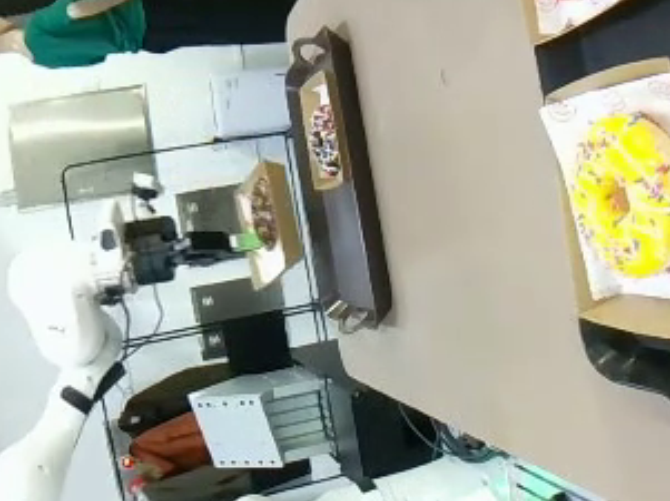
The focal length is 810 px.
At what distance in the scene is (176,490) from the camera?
3.981 meters

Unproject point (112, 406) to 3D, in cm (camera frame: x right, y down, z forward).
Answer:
(-121.2, 83.3, 422.3)

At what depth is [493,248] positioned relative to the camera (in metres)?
0.696

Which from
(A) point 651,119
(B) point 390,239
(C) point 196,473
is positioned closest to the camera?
(A) point 651,119

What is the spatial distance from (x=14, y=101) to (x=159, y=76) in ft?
2.726

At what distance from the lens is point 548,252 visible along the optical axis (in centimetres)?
60.1

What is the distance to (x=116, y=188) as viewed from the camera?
430.7 centimetres

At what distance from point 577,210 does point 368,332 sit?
0.644 m

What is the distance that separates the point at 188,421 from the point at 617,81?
384.1cm

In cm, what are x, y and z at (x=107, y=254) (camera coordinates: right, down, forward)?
(-30.0, 0.4, 104.3)

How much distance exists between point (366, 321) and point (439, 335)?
20.0 cm

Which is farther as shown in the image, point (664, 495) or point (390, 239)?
point (390, 239)

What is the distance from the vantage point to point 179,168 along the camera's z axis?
4.355 m

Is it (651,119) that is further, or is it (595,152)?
(595,152)

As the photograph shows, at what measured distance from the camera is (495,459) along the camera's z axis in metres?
1.109

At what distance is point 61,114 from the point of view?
426.3 cm

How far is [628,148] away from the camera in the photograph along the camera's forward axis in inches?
16.61

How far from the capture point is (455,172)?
748mm

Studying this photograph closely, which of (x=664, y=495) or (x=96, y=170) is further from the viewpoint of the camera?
(x=96, y=170)

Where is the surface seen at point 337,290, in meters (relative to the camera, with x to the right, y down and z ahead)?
(0.003, 0.059, 1.190)

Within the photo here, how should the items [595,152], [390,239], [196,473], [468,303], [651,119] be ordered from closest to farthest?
[651,119] → [595,152] → [468,303] → [390,239] → [196,473]

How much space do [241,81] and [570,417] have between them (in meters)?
4.037

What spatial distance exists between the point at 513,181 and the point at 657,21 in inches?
9.09
